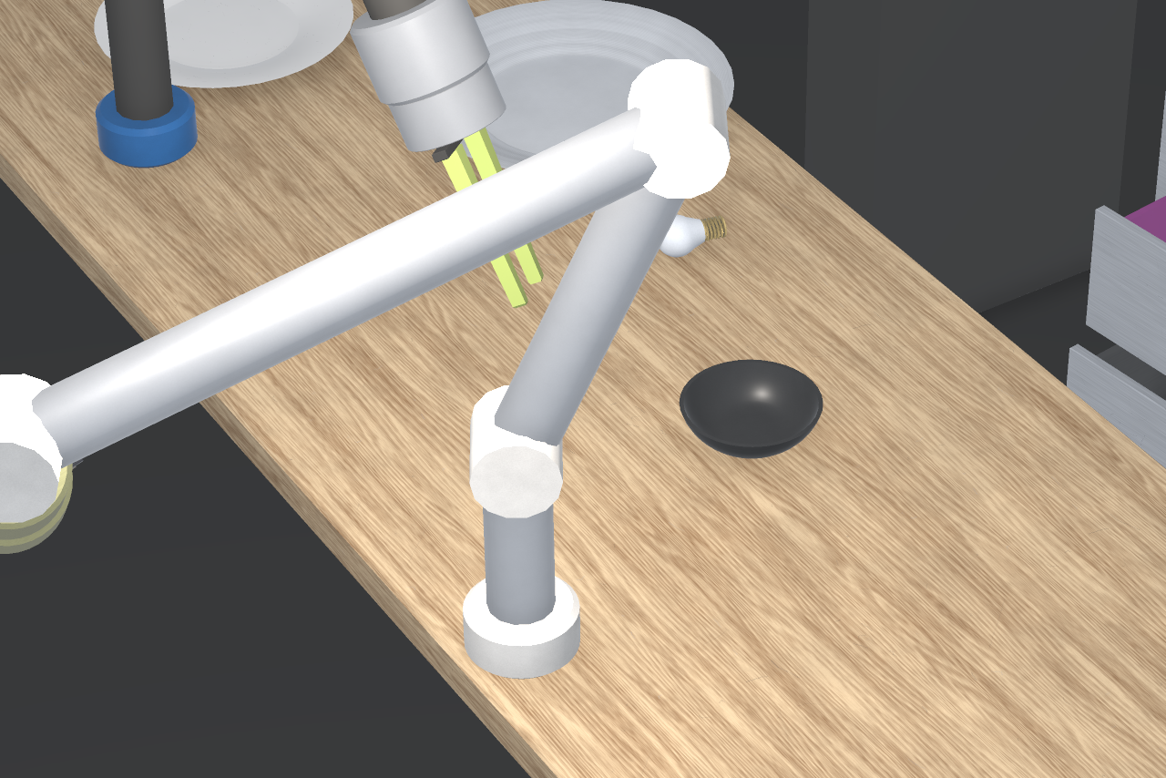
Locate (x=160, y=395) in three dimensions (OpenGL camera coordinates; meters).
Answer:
(-0.231, -0.004, -2.003)

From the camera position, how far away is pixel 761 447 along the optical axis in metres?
2.444

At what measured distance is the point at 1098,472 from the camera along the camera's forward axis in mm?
2462

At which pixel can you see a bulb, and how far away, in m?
(691,234), 2.651 m

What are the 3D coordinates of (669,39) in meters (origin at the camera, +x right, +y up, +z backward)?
(0.067, 0.274, -2.874)

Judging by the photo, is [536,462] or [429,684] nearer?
[536,462]

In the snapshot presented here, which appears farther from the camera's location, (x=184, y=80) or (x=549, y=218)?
(x=184, y=80)

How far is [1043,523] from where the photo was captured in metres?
2.420

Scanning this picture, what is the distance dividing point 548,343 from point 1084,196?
207.7 cm

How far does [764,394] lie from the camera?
99.14 inches

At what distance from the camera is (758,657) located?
7.605ft

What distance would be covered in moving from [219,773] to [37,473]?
1638 millimetres

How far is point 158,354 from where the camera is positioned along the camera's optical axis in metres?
2.005

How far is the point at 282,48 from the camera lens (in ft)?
9.498

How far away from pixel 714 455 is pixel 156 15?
0.565 m

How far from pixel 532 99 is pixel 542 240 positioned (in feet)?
0.606

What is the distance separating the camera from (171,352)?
2006 millimetres

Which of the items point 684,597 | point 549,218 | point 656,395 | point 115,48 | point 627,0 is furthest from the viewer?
point 627,0
